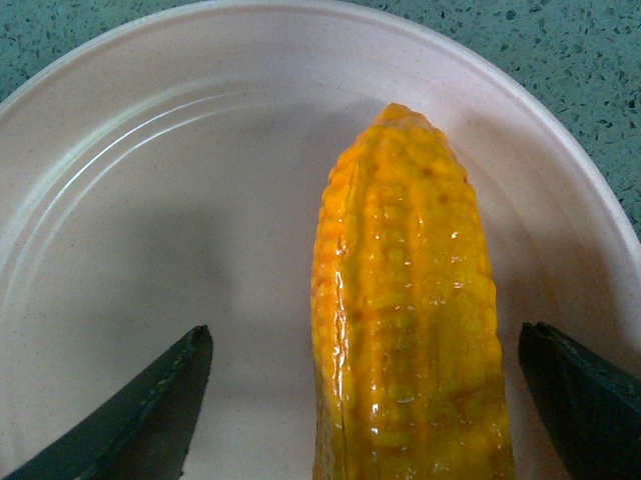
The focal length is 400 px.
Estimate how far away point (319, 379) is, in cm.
8.6
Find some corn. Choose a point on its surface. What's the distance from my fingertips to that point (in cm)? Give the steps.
Where the fingertips would meet: pixel (352, 334), depth ≈ 10.0 cm
Corn: pixel (406, 300), depth ≈ 8.0 cm
Ahead = object depth - fingertip depth = 8.0 - 10.0 = -2.0 cm
Right of the fingertips ≈ 0.9 cm
Down from the fingertips ≈ -1.1 cm
Distance = √(ahead² + right² + down²) = √((-2.0)² + 0.9² + (-1.1)²) = 2.5 cm
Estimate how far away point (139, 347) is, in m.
0.124
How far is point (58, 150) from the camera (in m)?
0.124
